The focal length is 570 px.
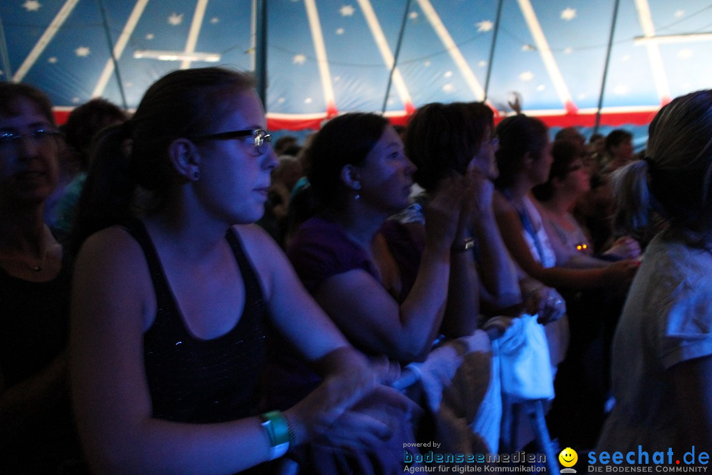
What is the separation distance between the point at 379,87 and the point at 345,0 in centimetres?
159

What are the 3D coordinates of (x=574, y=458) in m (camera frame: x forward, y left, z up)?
(2.25, -0.87, -0.88)

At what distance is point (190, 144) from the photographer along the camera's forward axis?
1104 millimetres

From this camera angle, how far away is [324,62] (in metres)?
9.85

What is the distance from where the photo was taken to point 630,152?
5.25 meters

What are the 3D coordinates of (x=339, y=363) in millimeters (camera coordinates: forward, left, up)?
(1179, 35, -261)

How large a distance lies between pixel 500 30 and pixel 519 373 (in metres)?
9.23

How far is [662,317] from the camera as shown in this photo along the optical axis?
1.27m

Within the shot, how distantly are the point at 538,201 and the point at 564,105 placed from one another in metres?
7.92

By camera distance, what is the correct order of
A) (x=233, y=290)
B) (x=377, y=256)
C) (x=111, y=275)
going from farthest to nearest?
(x=377, y=256)
(x=233, y=290)
(x=111, y=275)

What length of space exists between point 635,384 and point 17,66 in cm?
908

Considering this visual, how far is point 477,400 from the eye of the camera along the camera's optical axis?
1535 mm

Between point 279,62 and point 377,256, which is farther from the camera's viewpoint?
point 279,62

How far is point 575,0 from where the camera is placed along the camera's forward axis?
9688mm

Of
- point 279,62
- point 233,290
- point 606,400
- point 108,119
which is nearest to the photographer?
point 233,290

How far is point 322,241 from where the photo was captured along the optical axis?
5.27 ft

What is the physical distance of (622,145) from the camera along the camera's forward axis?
5273 millimetres

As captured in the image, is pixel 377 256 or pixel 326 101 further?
pixel 326 101

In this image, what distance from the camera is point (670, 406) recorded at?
1.31m

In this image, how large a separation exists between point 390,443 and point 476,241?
1.32m

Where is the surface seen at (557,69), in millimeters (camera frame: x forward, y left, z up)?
(10125, -3596, 2996)

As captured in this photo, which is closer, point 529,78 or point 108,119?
point 108,119

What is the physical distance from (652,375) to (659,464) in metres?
0.21
